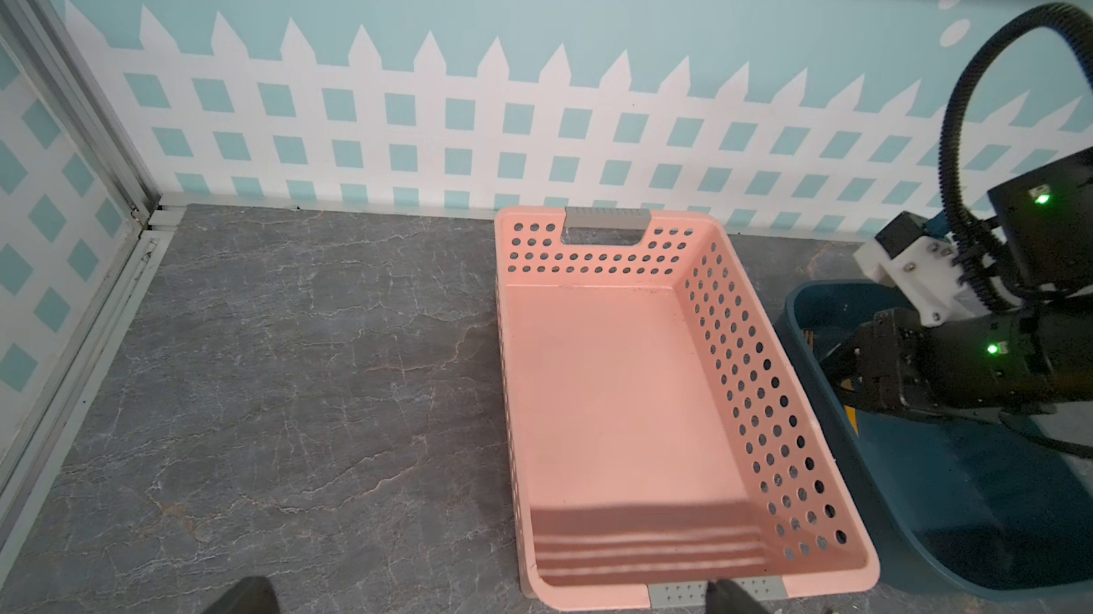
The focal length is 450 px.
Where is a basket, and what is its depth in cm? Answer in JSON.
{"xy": [680, 485], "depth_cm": 35.9}
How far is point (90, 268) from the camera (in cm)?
46.1
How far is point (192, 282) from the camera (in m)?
0.43
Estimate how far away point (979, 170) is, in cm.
52.4
